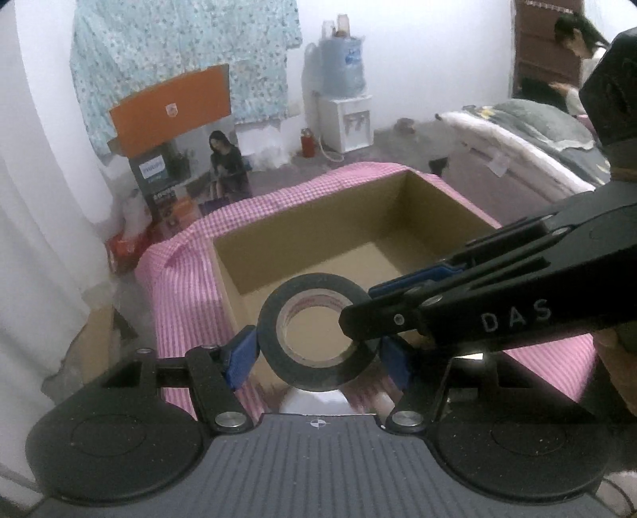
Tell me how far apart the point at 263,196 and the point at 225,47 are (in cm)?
133.7

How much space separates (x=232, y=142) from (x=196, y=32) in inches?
32.28

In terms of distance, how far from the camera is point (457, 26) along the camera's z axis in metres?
1.597

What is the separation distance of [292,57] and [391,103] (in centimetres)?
79.1

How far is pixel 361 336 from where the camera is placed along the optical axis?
4.70 inches

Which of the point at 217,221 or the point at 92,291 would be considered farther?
the point at 92,291

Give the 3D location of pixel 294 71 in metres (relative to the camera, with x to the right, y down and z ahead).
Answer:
(-0.154, -1.150, 1.527)

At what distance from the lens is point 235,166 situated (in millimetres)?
1126

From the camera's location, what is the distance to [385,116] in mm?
1916

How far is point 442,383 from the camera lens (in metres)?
0.077

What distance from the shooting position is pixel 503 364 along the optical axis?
0.262 feet

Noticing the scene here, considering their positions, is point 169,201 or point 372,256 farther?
point 169,201

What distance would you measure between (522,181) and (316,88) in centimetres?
146.0

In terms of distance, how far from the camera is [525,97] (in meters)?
1.027

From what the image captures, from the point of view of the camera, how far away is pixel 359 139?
1758mm

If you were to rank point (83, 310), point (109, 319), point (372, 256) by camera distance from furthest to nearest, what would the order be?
point (83, 310), point (109, 319), point (372, 256)

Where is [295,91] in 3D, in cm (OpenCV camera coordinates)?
(-15.3, -104.5, 161.4)

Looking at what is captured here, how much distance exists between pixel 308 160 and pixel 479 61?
184.1cm

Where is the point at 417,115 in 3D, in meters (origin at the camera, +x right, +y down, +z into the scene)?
(0.744, -1.130, 2.016)

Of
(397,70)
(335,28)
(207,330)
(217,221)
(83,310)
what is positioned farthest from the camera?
(397,70)

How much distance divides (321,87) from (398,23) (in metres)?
0.747

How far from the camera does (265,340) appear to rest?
14.2cm

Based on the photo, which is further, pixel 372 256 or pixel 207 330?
pixel 372 256
